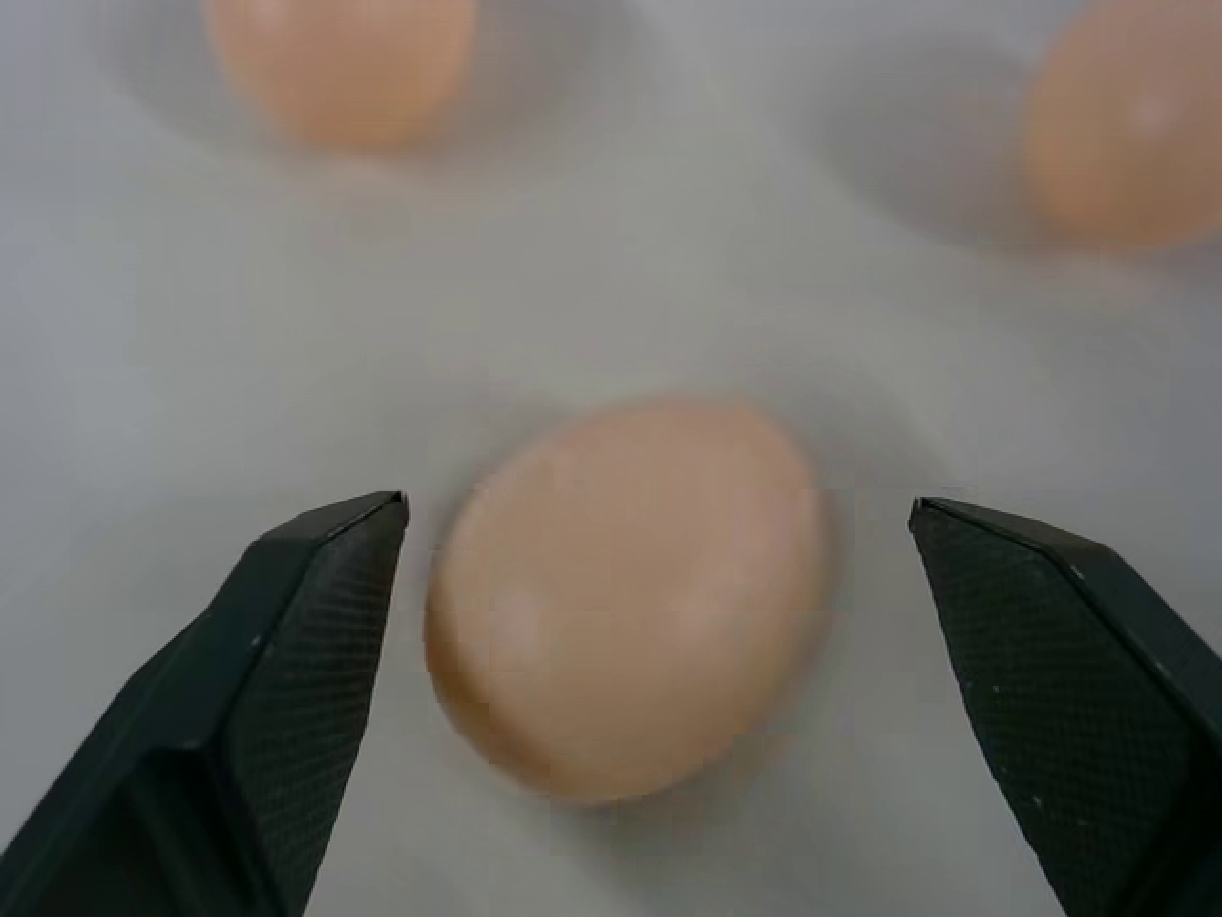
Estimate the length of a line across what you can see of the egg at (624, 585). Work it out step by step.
Real size ~ 4.2 cm
Edge pixels: (543, 440), (720, 755)
Size in pixels = sqrt((720 - 543)**2 + (755 - 440)**2) = 361 px
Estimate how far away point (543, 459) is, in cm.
9.2
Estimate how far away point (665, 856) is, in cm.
8.9
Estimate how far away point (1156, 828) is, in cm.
6.0
